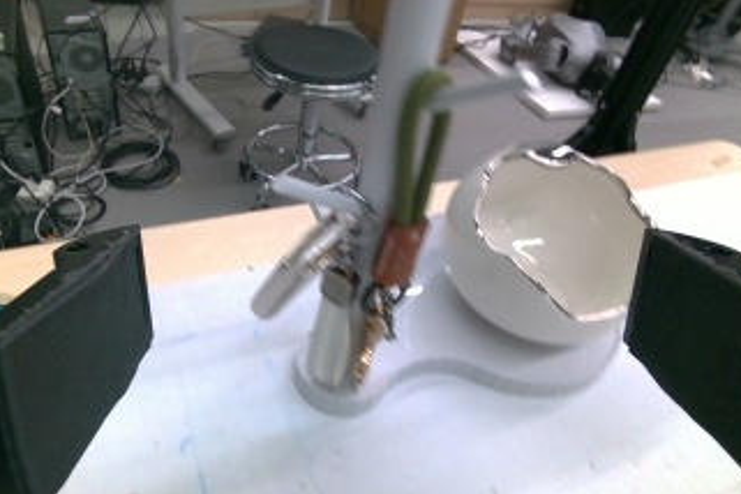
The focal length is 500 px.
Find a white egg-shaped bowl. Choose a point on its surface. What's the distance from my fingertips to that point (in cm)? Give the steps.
Where the fingertips would meet: pixel (379, 252), depth ≈ 11.4 cm
White egg-shaped bowl: pixel (545, 220), depth ≈ 36.3 cm
Forward = object depth - fingertip depth = 36.3 - 11.4 = 24.9 cm
Right of the fingertips ≈ 14.2 cm
Down from the fingertips ≈ -0.7 cm
Distance = √(forward² + right² + down²) = √(24.9² + 14.2² + (-0.7)²) = 28.7 cm
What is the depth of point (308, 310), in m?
0.348
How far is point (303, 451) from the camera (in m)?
0.275
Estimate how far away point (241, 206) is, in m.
1.408
